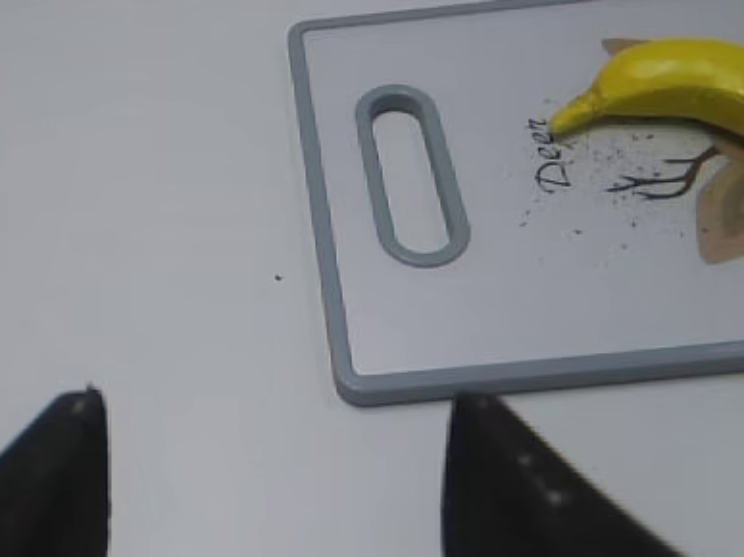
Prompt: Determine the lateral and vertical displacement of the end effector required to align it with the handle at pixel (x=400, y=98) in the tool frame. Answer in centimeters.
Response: right 6.6 cm / down 3.7 cm

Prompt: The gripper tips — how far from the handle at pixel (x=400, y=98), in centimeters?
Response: roughly 36.3 cm

